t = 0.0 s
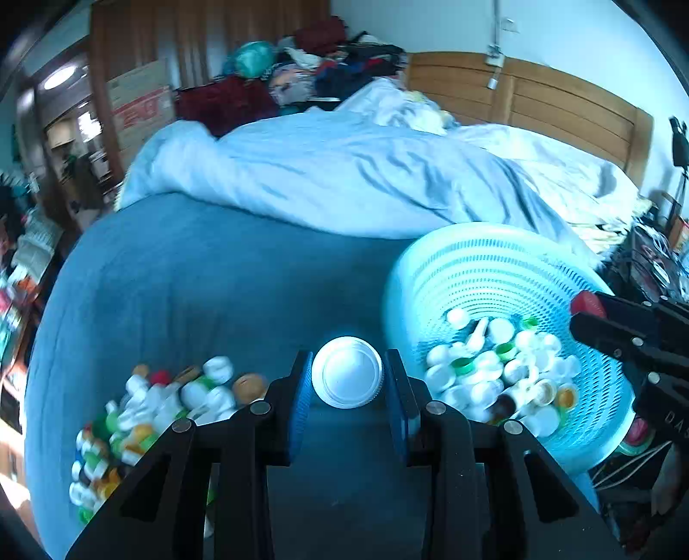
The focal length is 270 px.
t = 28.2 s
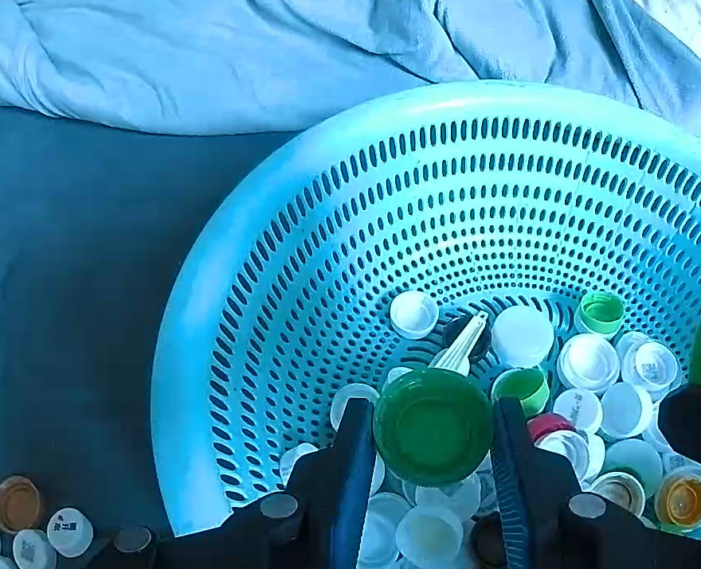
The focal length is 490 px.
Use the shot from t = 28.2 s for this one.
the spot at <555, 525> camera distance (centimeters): 7.0
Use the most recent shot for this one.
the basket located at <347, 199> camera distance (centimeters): 27.7
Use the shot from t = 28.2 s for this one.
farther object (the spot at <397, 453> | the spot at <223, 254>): spot at <223, 254>
